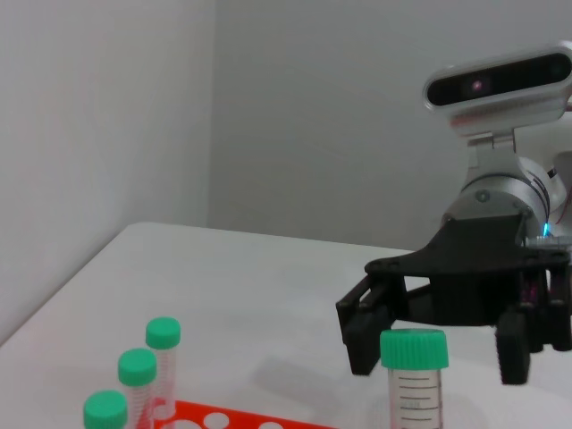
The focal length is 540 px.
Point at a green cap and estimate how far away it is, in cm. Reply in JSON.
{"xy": [105, 406], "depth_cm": 28.1}
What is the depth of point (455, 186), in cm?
109.7
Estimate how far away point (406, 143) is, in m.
1.078
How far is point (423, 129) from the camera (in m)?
1.063
